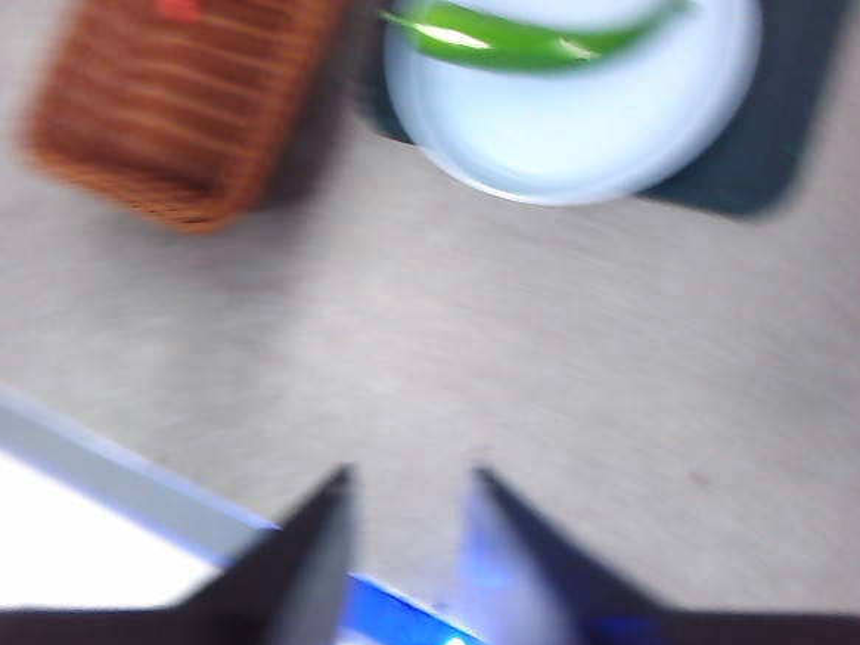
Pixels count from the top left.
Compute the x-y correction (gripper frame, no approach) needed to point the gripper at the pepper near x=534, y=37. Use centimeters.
7.1 centimeters right and 10.2 centimeters up
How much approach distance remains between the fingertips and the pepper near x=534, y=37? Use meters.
0.310 meters
